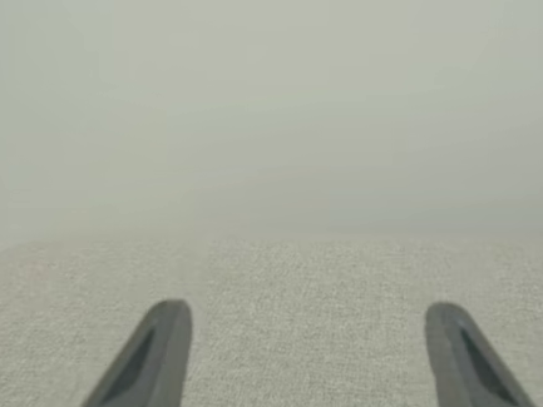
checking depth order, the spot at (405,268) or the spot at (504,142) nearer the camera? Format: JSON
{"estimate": "spot at (405,268)"}
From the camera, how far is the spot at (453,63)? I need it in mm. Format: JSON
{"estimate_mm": 658}
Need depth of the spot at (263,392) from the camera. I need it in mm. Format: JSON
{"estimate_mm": 282}
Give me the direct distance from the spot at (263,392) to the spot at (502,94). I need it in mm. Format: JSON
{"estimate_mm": 497}
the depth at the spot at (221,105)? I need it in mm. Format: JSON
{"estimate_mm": 750}
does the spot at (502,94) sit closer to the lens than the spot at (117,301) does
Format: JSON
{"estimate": false}
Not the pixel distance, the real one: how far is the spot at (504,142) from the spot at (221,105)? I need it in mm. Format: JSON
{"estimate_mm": 330}
